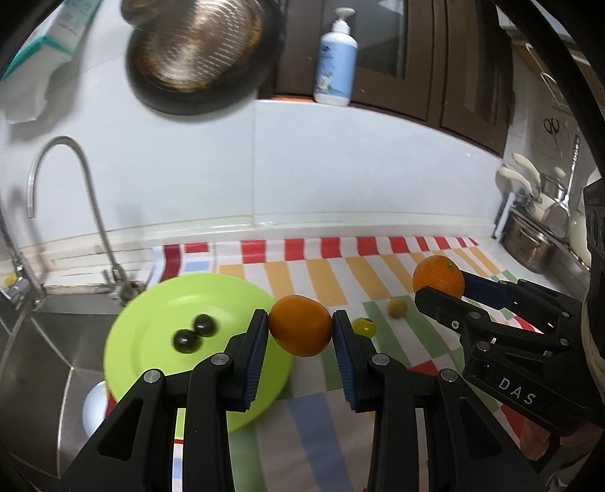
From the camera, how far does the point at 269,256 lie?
38.1 cm

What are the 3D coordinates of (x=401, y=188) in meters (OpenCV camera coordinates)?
(0.199, -0.134, 0.409)

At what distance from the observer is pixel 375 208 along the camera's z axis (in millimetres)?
421

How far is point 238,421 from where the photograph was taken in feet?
0.507

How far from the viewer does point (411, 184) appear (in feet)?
1.335

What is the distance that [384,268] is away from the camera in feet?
1.255

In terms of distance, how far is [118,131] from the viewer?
0.754 ft

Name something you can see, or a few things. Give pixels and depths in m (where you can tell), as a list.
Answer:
- green grape (364, 327): 0.249 m
- soap bottle (337, 57)
- curved tap (94, 203)
- lime-green plate (159, 310): 0.253 m
- orange mandarin (301, 324): 0.107 m
- metal strainer (197, 53)

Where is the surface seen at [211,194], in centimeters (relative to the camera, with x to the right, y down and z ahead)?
(-13.7, -9.8, 33.6)

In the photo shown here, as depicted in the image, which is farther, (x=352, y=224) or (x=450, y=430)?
(x=352, y=224)

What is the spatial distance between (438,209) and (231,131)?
456 mm

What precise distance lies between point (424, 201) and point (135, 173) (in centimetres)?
54.6

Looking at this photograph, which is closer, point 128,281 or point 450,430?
point 450,430

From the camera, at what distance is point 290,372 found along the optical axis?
0.219 metres

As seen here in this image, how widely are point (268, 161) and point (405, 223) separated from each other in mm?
300

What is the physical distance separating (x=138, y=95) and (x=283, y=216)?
313 mm

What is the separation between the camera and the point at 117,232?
31.8 cm

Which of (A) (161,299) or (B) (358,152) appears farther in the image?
(B) (358,152)
